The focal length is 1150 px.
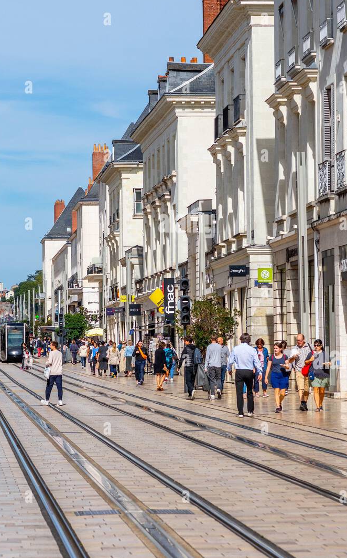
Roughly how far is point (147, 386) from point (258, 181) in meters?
8.47

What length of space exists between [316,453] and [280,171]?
71.4 ft

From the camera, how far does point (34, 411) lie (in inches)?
1051

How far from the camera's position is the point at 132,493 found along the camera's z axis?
40.6 feet

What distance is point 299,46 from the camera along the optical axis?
3435 centimetres

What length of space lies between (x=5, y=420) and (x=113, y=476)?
10.8 m

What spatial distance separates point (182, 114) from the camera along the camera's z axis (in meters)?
58.5

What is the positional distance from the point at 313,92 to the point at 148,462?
19.4 meters

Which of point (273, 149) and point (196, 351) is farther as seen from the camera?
point (273, 149)

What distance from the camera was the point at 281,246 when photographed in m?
37.2

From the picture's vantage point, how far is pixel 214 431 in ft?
67.3

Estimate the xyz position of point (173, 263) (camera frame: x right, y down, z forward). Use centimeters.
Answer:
(1, -85, 6194)

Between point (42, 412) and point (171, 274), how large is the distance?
36.0 metres

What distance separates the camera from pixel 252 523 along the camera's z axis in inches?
403

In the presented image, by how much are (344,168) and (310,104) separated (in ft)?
15.2

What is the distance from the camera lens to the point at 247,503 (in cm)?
1150

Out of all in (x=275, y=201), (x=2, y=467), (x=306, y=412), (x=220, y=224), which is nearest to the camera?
(x=2, y=467)

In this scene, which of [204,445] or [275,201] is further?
[275,201]

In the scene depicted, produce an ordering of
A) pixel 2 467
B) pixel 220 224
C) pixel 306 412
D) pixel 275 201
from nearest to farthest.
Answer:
1. pixel 2 467
2. pixel 306 412
3. pixel 275 201
4. pixel 220 224

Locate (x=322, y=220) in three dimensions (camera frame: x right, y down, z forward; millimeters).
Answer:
(4062, -1584, 31190)

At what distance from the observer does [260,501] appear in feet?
38.2

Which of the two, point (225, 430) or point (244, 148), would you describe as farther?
point (244, 148)

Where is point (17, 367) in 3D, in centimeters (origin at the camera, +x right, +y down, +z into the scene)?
(-968, 550, 7153)
